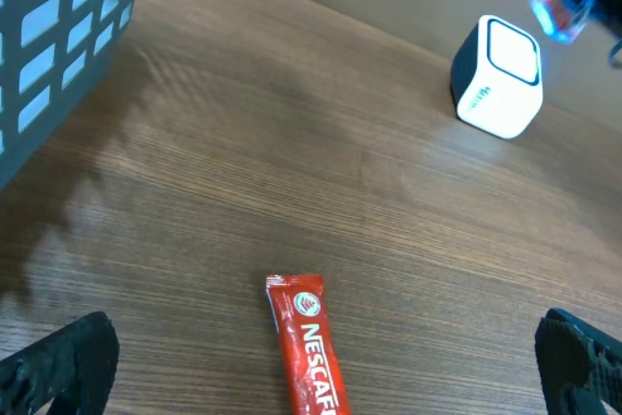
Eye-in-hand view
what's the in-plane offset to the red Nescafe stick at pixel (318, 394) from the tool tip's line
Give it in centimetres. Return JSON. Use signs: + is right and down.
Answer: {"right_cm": -0.4, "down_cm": 9.6}
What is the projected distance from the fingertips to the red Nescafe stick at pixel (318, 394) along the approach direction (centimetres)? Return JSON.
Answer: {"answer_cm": 5.7}
